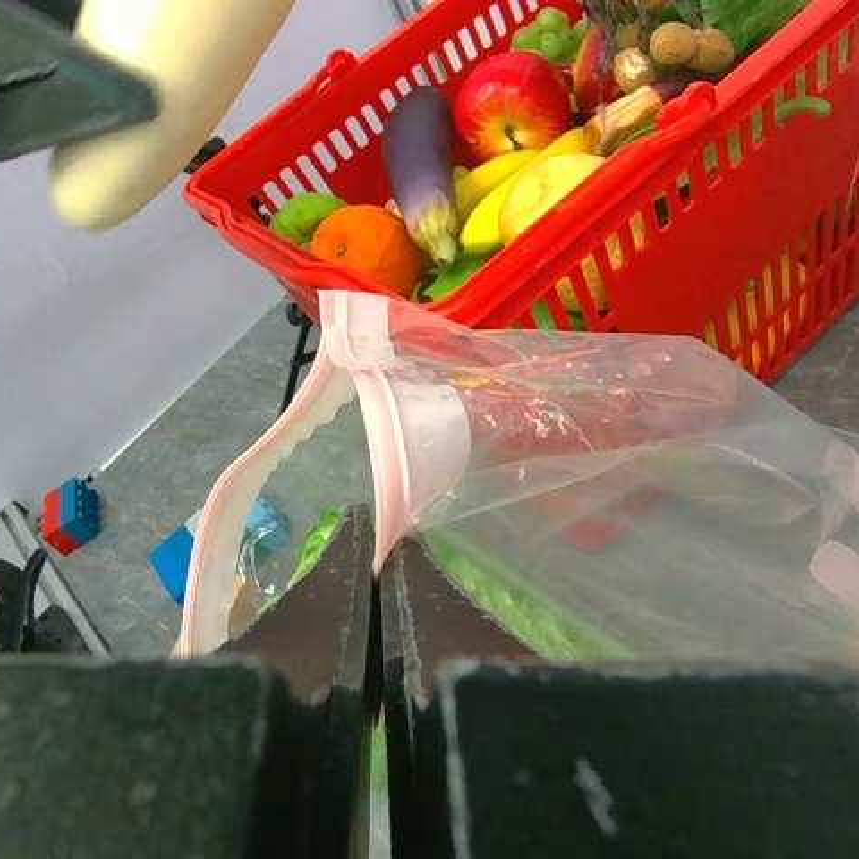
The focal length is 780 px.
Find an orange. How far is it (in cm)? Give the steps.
Pixel: (360, 240)
Edges: (325, 219), (425, 268)
Size in pixels = sqrt((425 - 325)**2 + (268 - 219)**2) = 111 px
Actual size ~ 6.8 cm
Distance = focal length * actual size / size in pixels = 780 * 6.8 / 111 = 47.8 cm
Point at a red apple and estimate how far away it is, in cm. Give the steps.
Pixel: (514, 115)
Edges: (455, 117), (568, 89)
Size in pixels = sqrt((568 - 455)**2 + (117 - 89)**2) = 116 px
Actual size ~ 7.5 cm
Distance = focal length * actual size / size in pixels = 780 * 7.5 / 116 = 50.4 cm
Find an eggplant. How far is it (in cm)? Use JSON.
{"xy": [419, 124], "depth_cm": 50.3}
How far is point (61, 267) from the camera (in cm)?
79.5
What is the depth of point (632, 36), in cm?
41.3
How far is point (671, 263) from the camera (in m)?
0.37
